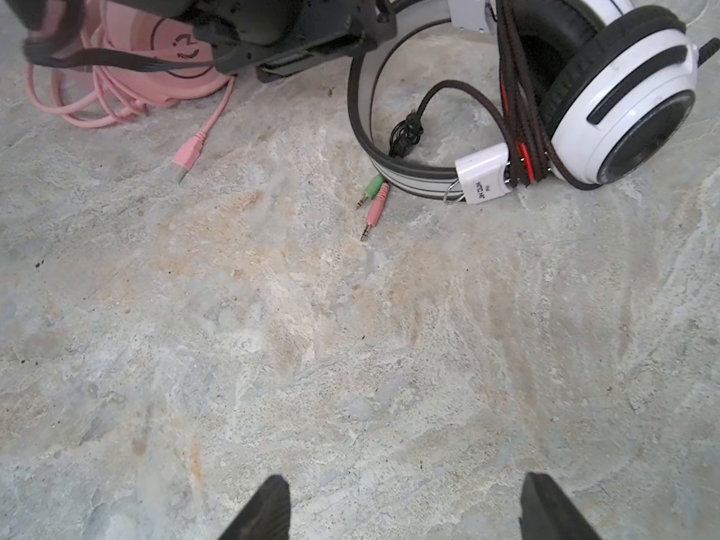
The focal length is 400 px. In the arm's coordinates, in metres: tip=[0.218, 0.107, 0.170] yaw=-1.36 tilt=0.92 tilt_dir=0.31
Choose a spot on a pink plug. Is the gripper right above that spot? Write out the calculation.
Pink plug: pixel (379, 199)
Where the gripper would land: (434, 483)
Offset right in the image ≈ -0.036 m
Offset up in the image ≈ 0.182 m
Image right, in the arm's axes = (cos(yaw), sin(yaw)) = (cos(-1.36), sin(-1.36)) = (0.209, -0.978)
Image up, in the arm's axes = (-sin(yaw), cos(yaw)) = (0.978, 0.209)
Move = offset right × image right + offset up × image up = -0.036 × (0.209, -0.978) + 0.182 × (0.978, 0.209) = (0.170, 0.073) m
Goal = tip + move = (0.218, 0.107) + (0.170, 0.073) = (0.388, 0.180) m
Length of the move = √(0.170² + 0.073²) = 0.185 m
Lined up (within 0.02 m)? 0.185 ≥ 0.02, so no
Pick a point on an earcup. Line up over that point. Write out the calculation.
Earcup: pixel (648, 19)
Where the gripper would land: (434, 483)
Offset right in the image ≈ 0.131 m
Offset up in the image ≈ 0.215 m
Image right, in the arm's axes = (cos(yaw), sin(yaw)) = (cos(-1.36), sin(-1.36)) = (0.209, -0.978)
Image up, in the arm's axes = (-sin(yaw), cos(yaw)) = (0.978, 0.209)
Move = offset right × image right + offset up × image up = 0.131 × (0.209, -0.978) + 0.215 × (0.978, 0.209) = (0.238, -0.083) m
Goal = tip + move = (0.218, 0.107) + (0.238, -0.083) = (0.456, 0.024) m
Length of the move = √(0.238² + (-0.083)²) = 0.252 m
Lined up to begin with (within 0.02 m)? 0.252 ≥ 0.02, so no
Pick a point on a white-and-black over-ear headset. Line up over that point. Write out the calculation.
White-and-black over-ear headset: pixel (612, 56)
Where the gripper would land: (434, 483)
Offset right in the image ≈ 0.110 m
Offset up in the image ≈ 0.196 m
Image right, in the arm's axes = (cos(yaw), sin(yaw)) = (cos(-1.36), sin(-1.36)) = (0.209, -0.978)
Image up, in the arm's axes = (-sin(yaw), cos(yaw)) = (0.978, 0.209)
Move = offset right × image right + offset up × image up = 0.110 × (0.209, -0.978) + 0.196 × (0.978, 0.209) = (0.215, -0.067) m
Goal = tip + move = (0.218, 0.107) + (0.215, -0.067) = (0.433, 0.040) m
Length of the move = √(0.215² + (-0.067)²) = 0.225 m
Lined up to begin with (within 0.02 m)? 0.225 ≥ 0.02, so no
